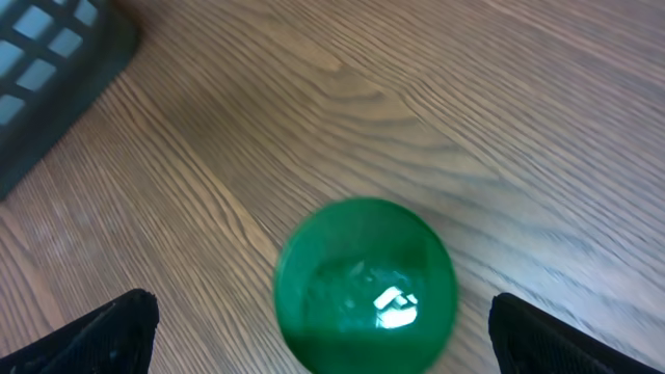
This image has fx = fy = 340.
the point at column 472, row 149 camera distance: 8 inches
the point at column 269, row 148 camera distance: 9 inches
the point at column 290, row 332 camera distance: 5 inches
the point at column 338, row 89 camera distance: 9 inches
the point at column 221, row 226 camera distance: 9 inches
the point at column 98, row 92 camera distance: 12 inches
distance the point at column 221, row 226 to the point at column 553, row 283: 8 inches
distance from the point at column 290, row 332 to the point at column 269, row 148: 6 inches
